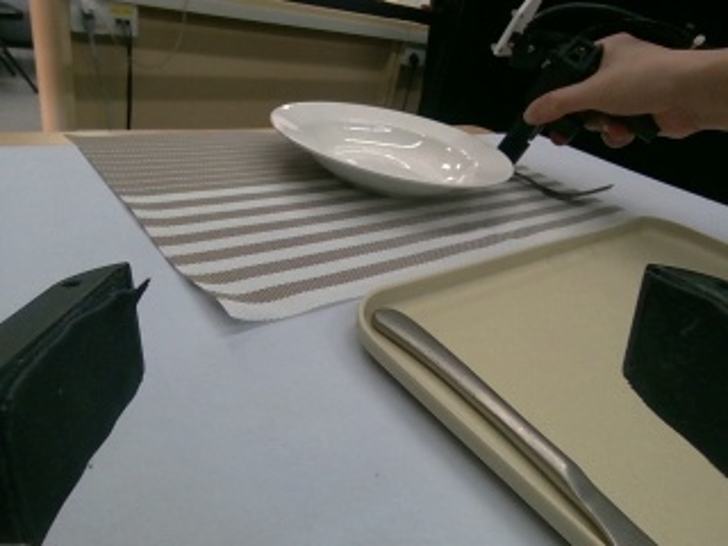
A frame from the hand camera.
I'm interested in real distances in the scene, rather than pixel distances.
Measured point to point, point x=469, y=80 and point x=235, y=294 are 155.0 centimeters apart.
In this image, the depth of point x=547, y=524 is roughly 17.0 centimeters.
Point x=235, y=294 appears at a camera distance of 24.4 centimeters.
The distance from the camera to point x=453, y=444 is 19.2 centimeters.
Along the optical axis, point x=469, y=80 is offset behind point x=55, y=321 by 153.9 centimeters.
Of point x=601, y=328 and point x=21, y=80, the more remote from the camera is point x=21, y=80.
